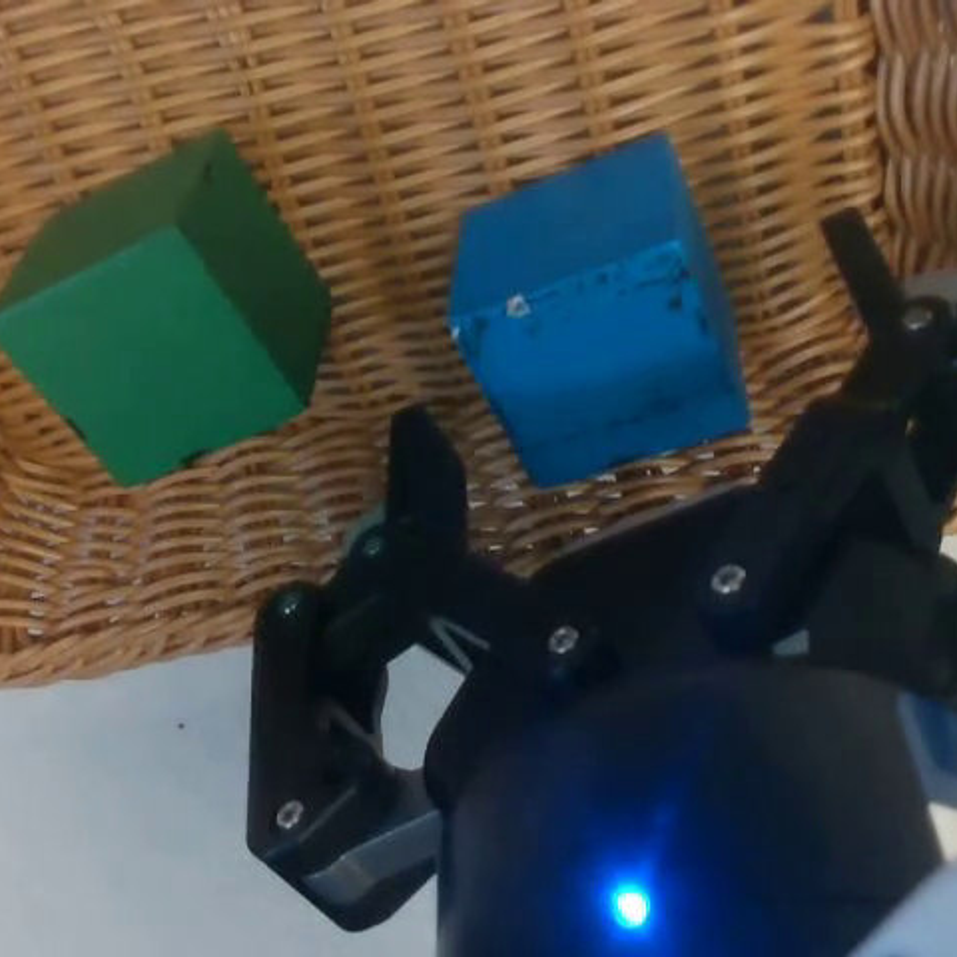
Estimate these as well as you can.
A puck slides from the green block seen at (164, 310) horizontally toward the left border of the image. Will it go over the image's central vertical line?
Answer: no
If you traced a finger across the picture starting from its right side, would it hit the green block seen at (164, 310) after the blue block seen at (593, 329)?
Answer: yes
